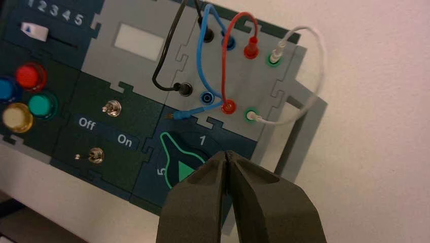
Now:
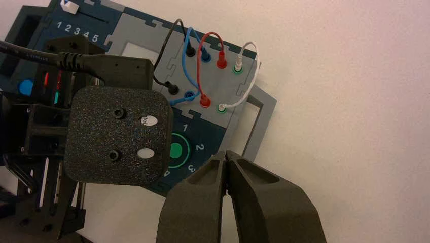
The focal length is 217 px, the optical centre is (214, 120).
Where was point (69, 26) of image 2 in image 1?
[44, 3]
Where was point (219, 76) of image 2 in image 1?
[247, 69]
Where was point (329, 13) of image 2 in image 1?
out of view
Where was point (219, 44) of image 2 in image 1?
[248, 24]
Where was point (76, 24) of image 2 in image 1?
[52, 1]
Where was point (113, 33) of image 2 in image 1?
[102, 12]
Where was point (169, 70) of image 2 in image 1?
[178, 62]
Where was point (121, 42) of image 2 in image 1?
[114, 25]
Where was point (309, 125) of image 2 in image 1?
[358, 124]
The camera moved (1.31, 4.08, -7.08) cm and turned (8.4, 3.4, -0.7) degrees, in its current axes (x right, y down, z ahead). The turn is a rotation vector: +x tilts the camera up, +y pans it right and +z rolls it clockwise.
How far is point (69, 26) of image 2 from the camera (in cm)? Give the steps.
In image 1: (44, 3)
Lens distortion: small
With the camera's turn undone = (44, 3) rotated by (-8.4, -3.4, 0.7) degrees = (36, 35)
Shift in x = 36 - 69 = -33 px
Pixels from centre = 36 - 214 = -178 px
Depth = (focal length * move right - pixels from centre * move ahead) / shift = (217 * 1.31 - (-178) * (-7.08)) / (-33) = (284.27 - 1260.24) / (-33) = -975.97 / (-33) = 29.6 cm
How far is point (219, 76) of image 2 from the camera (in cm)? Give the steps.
In image 1: (247, 69)
Lens distortion: small
With the camera's turn undone = (247, 69) rotated by (-8.4, -3.4, 0.7) degrees = (234, 102)
Shift in y = 102 - 76 = 26 px
Pixels from centre = 102 - 120 = -18 px
Depth = (focal length * move down - pixels from centre * move ahead) / shift = (217 * 4.08 - (-18) * (-7.08)) / 26 = (885.36 - 127.44) / 26 = 757.92 / 26 = 29.2 cm
